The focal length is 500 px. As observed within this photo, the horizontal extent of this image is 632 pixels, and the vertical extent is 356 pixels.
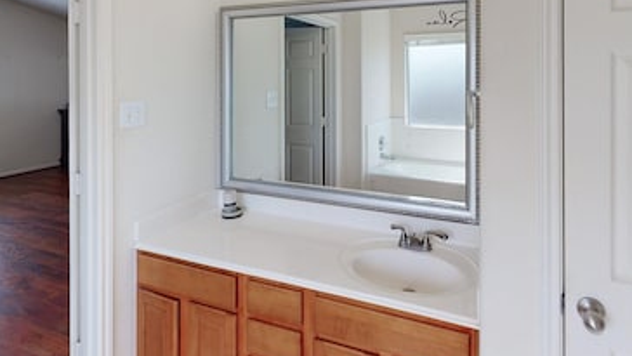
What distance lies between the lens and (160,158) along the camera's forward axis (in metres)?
2.34

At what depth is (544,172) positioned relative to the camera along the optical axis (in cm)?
119

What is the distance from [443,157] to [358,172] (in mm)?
407

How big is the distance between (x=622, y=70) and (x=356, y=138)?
4.12 ft

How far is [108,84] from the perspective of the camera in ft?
6.74

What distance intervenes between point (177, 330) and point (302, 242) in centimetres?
61

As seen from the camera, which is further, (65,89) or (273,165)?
(65,89)

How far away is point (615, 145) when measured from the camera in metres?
1.11

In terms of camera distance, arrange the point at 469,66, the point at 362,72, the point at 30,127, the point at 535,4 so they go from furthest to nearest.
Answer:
the point at 30,127 > the point at 362,72 > the point at 469,66 > the point at 535,4

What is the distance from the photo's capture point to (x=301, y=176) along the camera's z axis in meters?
2.39

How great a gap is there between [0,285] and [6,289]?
95mm

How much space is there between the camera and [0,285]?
3765 mm

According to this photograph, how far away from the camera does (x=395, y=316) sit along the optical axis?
5.12 feet

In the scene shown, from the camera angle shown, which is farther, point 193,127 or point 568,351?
point 193,127

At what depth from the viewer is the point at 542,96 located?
1.18 m

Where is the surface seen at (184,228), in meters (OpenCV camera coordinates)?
(-0.58, 0.22, 2.36)

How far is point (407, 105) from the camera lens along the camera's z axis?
205cm

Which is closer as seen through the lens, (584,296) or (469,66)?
(584,296)

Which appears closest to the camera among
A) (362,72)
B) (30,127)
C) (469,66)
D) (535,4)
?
(535,4)

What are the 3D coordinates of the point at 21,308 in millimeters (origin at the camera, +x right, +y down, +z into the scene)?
(-1816, 808, 3395)

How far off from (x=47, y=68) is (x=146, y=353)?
7303 mm

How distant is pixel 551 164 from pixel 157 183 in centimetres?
173

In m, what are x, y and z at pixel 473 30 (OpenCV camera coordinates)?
(0.61, -0.57, 1.83)
